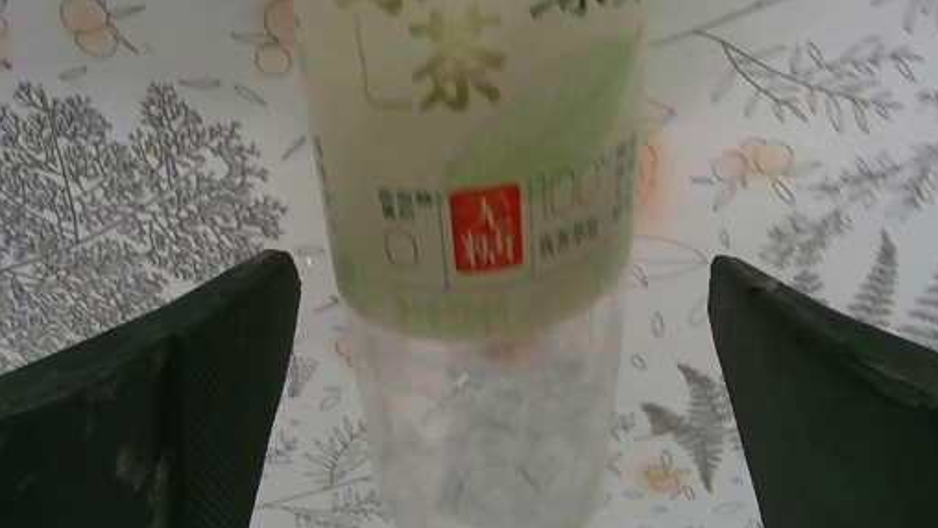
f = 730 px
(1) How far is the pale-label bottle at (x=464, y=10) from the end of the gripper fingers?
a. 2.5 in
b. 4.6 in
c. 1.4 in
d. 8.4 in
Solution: a.
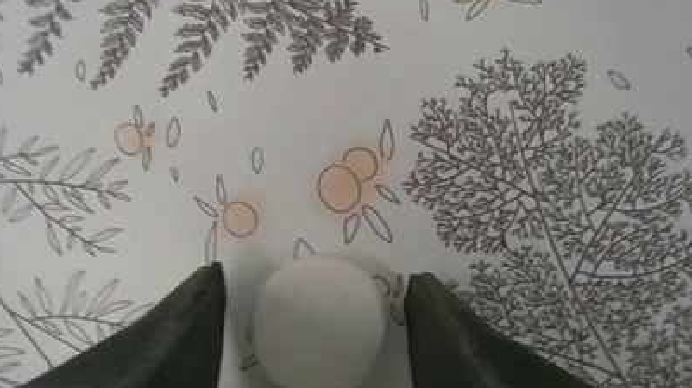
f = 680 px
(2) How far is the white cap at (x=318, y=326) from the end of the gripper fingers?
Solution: 0.5 in.
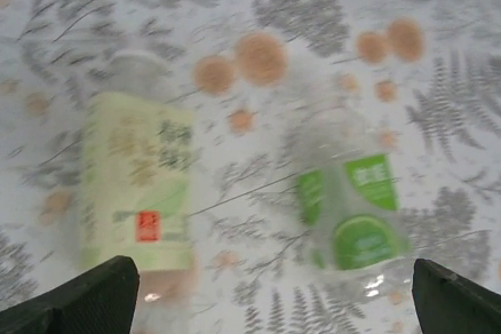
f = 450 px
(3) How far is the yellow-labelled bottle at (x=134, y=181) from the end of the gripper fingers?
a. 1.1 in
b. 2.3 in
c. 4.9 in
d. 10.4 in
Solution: c.
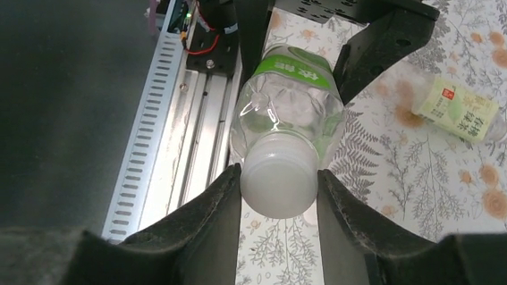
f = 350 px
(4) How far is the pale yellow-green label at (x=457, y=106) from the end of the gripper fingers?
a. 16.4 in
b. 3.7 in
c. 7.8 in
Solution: a.
